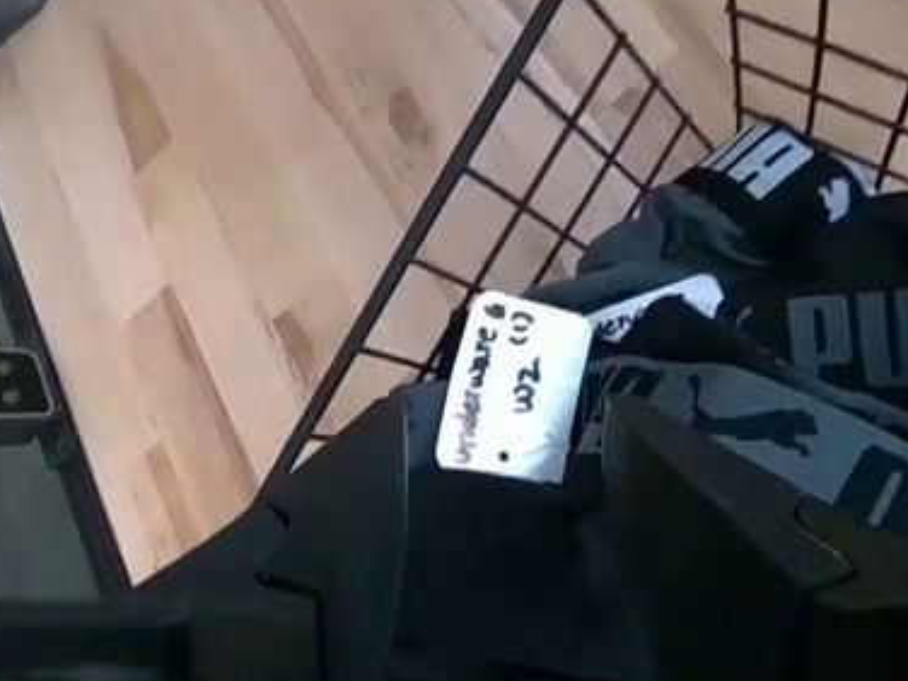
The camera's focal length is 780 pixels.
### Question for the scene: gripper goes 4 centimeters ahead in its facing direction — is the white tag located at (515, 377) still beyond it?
Yes.

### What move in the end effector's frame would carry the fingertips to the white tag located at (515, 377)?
0.9 centimeters to the right, 4.1 centimeters down and 9.5 centimeters forward.

